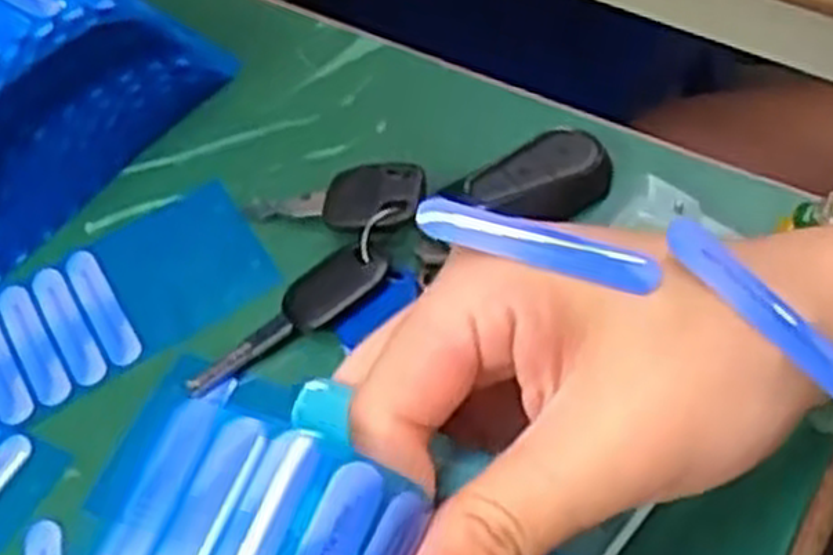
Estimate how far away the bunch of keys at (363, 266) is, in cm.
34.5
